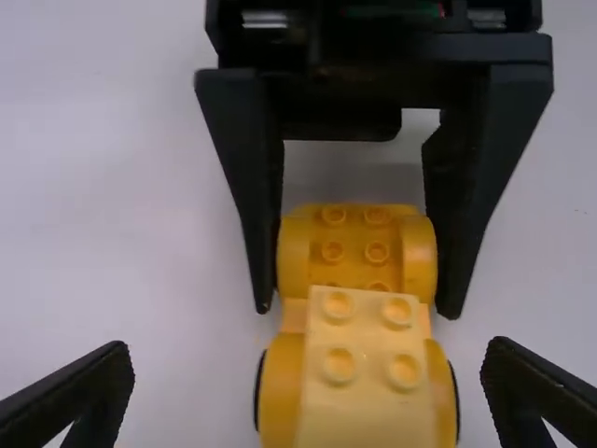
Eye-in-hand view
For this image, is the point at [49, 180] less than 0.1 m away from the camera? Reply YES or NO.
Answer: NO.
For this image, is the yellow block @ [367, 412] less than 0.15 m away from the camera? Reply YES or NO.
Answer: YES.
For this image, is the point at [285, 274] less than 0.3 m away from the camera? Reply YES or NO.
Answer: YES.
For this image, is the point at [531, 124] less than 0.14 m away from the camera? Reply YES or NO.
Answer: YES.
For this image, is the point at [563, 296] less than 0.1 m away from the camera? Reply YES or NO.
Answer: NO.
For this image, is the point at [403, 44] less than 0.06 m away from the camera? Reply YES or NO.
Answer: NO.
